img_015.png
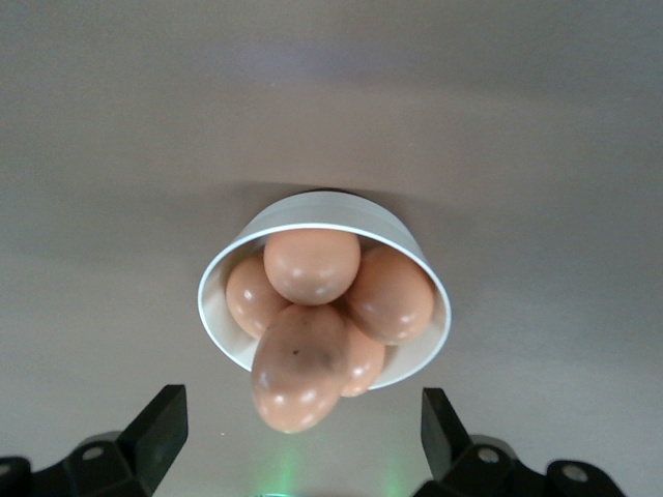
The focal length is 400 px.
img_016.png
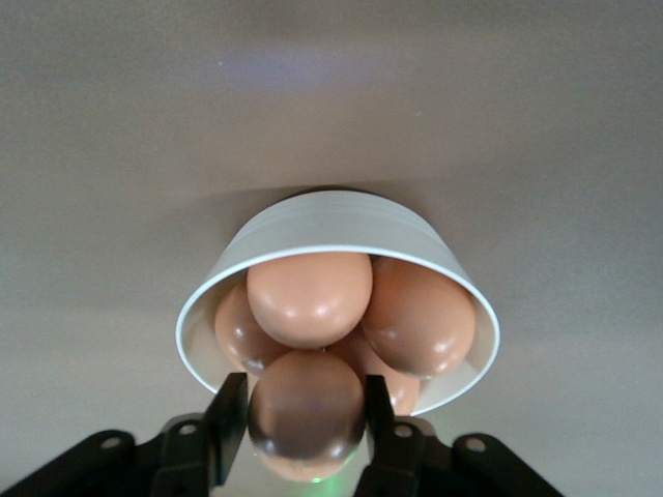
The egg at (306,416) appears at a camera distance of 123 mm.
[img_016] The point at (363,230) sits 121 mm from the camera.
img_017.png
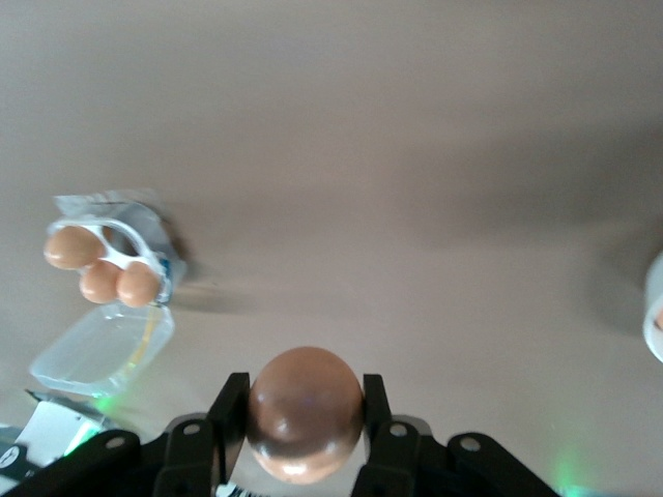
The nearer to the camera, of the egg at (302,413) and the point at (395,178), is the egg at (302,413).
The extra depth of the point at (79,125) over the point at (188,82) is 52 mm.
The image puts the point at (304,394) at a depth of 122 mm.
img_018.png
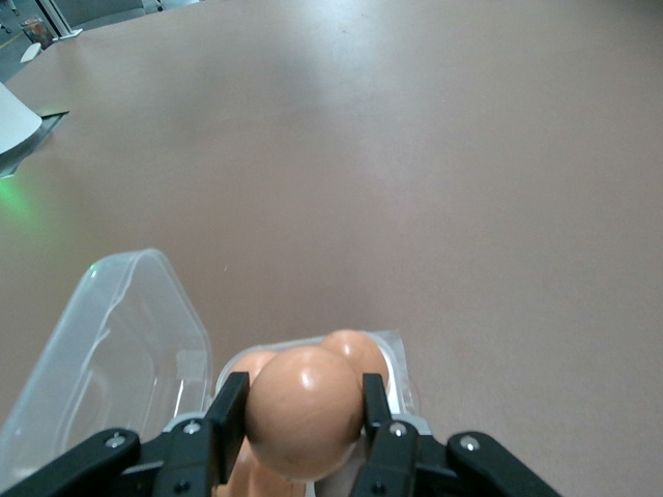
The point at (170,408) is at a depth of 224 mm.
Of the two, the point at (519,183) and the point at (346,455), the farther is the point at (519,183).
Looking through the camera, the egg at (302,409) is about 121 mm away.
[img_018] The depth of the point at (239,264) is 341 mm.
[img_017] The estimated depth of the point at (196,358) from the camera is 541 mm.
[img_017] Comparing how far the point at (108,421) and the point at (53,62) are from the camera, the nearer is the point at (53,62).
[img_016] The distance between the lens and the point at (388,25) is 113 mm.
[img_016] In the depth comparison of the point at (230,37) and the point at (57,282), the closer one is the point at (230,37).
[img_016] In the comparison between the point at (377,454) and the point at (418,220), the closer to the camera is the point at (377,454).
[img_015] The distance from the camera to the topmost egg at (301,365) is 155 mm.
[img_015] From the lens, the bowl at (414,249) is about 176 mm away.
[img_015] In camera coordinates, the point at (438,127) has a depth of 172 mm.
